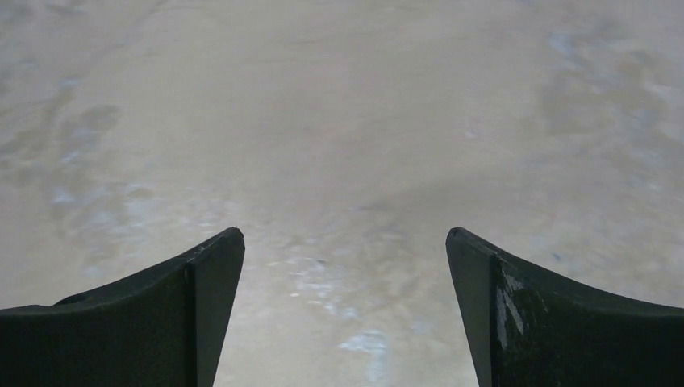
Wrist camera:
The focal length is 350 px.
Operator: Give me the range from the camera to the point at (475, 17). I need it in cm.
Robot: About 25.7 cm
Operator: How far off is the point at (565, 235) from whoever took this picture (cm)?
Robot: About 23.2 cm
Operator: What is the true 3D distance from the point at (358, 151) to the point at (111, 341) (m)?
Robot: About 0.209 m
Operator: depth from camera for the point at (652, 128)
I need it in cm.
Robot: About 23.1 cm
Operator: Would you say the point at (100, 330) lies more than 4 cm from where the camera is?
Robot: Yes
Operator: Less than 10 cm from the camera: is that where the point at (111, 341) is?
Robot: Yes
